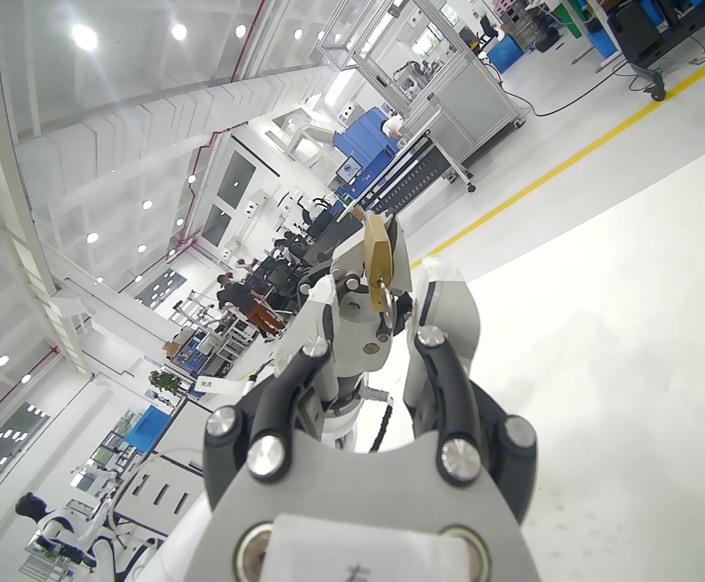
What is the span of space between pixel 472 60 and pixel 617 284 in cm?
317.4

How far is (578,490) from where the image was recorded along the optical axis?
24.7cm

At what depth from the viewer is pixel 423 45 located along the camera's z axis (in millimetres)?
4147

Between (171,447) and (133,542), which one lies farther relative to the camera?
(133,542)

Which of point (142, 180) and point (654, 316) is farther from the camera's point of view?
point (142, 180)

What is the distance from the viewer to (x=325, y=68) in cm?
595.2

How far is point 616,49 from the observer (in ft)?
6.634

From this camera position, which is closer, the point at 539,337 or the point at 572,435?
the point at 572,435

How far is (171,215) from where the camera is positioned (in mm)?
5681

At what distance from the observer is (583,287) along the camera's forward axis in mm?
384

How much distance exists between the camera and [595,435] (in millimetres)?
267

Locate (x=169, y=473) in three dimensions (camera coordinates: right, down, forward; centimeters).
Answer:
(-131.9, 135.8, 166.8)

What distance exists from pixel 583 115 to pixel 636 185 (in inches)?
46.01

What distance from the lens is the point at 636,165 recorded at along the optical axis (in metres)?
1.280

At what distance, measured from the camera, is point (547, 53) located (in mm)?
3647

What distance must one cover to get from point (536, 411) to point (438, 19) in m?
3.482

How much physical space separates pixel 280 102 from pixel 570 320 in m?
6.984

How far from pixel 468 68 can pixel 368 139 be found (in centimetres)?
182.8

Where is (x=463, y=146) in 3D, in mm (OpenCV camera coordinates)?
(1151, -1455, 2924)

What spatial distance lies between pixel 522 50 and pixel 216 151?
6.205 metres

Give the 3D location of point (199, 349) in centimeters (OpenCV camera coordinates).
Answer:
(-333.0, 150.5, 526.7)

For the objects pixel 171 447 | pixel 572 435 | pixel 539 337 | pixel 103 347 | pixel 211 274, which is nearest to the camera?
pixel 572 435

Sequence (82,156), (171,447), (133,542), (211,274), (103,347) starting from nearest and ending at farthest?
1. (171,447)
2. (133,542)
3. (82,156)
4. (103,347)
5. (211,274)
